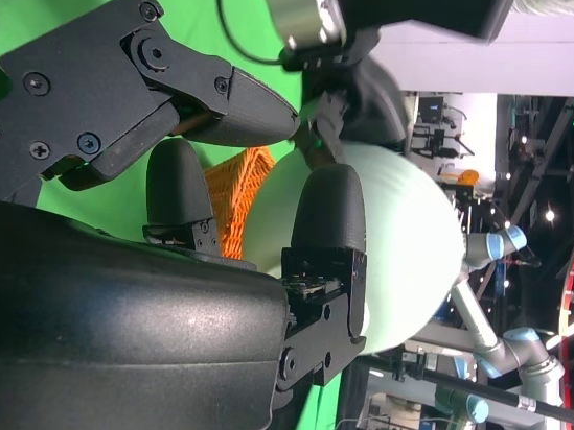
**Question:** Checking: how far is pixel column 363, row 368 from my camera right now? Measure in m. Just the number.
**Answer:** 1.095

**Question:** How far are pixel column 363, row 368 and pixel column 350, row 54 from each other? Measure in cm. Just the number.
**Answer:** 96.8

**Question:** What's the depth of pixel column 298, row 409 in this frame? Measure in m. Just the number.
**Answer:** 0.868

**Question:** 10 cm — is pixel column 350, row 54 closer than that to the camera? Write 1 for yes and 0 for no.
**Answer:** 0

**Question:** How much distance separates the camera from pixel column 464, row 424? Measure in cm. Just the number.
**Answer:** 118.6

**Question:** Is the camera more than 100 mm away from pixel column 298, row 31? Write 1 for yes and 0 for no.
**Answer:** 1

